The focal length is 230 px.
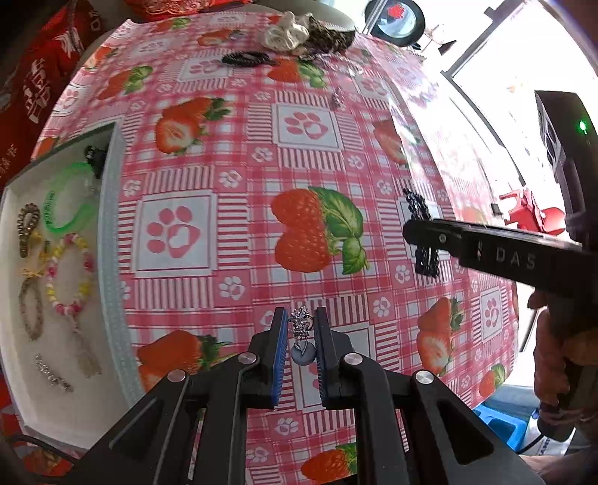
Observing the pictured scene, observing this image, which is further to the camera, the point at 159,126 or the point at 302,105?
the point at 302,105

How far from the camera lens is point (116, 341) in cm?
11.4

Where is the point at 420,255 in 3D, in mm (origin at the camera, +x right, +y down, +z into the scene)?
(87, 0, 153)

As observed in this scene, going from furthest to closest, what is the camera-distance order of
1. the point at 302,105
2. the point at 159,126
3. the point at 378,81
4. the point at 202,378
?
the point at 378,81 → the point at 302,105 → the point at 159,126 → the point at 202,378

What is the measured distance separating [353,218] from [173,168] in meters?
0.175

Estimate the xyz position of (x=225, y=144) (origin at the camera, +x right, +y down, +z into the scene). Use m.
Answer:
(-0.073, -0.106, 0.196)

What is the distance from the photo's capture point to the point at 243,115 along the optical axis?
0.209 metres

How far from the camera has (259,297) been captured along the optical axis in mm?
174

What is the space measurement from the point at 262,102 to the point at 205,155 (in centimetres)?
9.9

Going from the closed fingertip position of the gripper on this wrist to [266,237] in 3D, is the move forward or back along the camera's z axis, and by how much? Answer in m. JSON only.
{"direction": "forward", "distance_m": 0.055}

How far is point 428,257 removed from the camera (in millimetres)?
153

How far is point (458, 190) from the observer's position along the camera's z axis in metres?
0.271

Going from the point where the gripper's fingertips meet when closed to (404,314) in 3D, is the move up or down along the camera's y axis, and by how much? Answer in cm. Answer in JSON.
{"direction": "down", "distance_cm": 2.2}

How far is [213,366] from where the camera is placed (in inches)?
6.00

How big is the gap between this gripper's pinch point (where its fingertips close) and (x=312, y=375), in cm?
7.6

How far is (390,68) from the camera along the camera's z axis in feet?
1.073

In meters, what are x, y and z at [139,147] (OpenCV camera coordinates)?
(-0.166, -0.111, 0.173)

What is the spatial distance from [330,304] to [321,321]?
7.9cm

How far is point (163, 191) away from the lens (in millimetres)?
171

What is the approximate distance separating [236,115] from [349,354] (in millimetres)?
242

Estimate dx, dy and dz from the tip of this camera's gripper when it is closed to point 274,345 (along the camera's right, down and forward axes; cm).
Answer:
(-1.1, 0.2, -4.1)

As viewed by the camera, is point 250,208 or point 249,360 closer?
point 249,360

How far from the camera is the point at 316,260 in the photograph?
0.629 ft

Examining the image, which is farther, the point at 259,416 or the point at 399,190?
the point at 399,190

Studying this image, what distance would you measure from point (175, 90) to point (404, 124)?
12.43 inches

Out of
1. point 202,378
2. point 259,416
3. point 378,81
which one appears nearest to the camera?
point 202,378

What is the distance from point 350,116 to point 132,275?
291 millimetres
